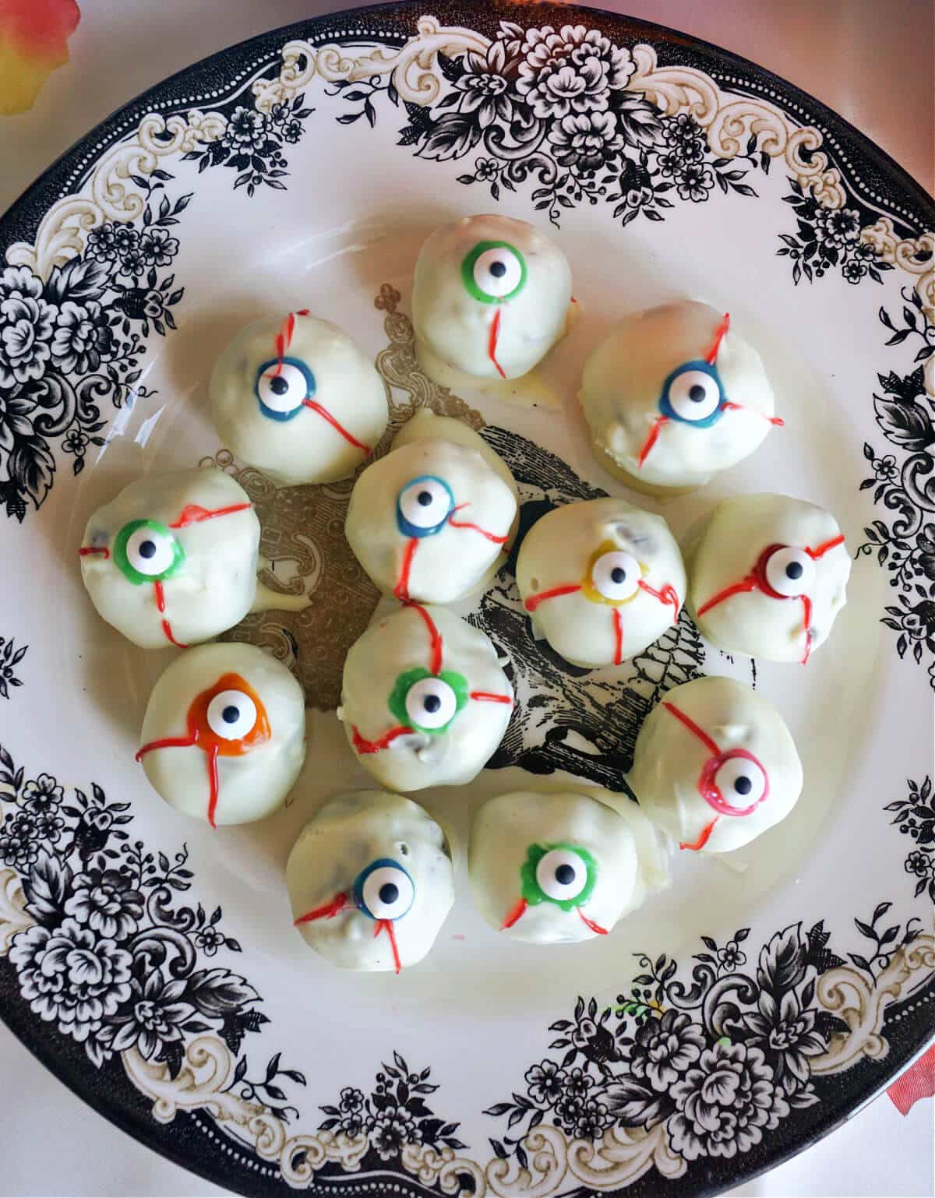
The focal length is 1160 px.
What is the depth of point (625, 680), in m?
0.27
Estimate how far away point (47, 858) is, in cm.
25.1
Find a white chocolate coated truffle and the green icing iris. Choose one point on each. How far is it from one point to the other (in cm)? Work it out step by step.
White chocolate coated truffle: at (676, 396), depth ≈ 24.0 cm
Green icing iris: at (418, 677), depth ≈ 23.7 cm
Gap across the image ≈ 7.9 cm
Depth gap = 24.0 - 23.7 = 0.3 cm
Distance = sqrt(gap across the image^2 + depth gap^2) = sqrt(7.9^2 + 0.3^2) = 7.9 cm
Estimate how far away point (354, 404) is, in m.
0.25
